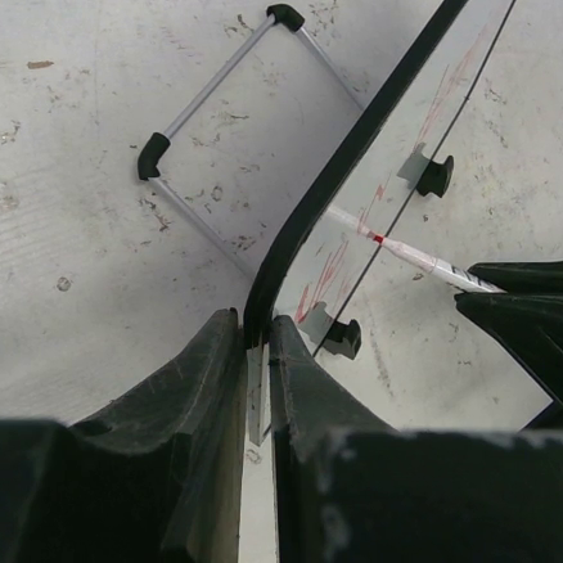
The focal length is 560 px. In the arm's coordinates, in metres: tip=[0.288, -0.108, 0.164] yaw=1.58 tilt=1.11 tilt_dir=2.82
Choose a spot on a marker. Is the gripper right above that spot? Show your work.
Marker: pixel (442, 273)
Where the gripper would land: (99, 325)
Offset right in the picture ≈ 0.148 m
Offset up in the picture ≈ 0.029 m
Picture right, in the arm's axes = (cos(yaw), sin(yaw)) = (cos(1.58), sin(1.58)) = (-0.009, 1.000)
Picture up, in the arm's axes = (-sin(yaw), cos(yaw)) = (-1.000, -0.009)
Move = offset right × picture right + offset up × picture up = 0.148 × (-0.009, 1.000) + 0.029 × (-1.000, -0.009) = (-0.030, 0.148) m
Goal = tip + move = (0.288, -0.108) + (-0.030, 0.148) = (0.258, 0.040) m
Length of the move = √((-0.030)² + 0.148²) = 0.151 m
Lined up (within 0.02 m)? 0.151 ≥ 0.02, so no
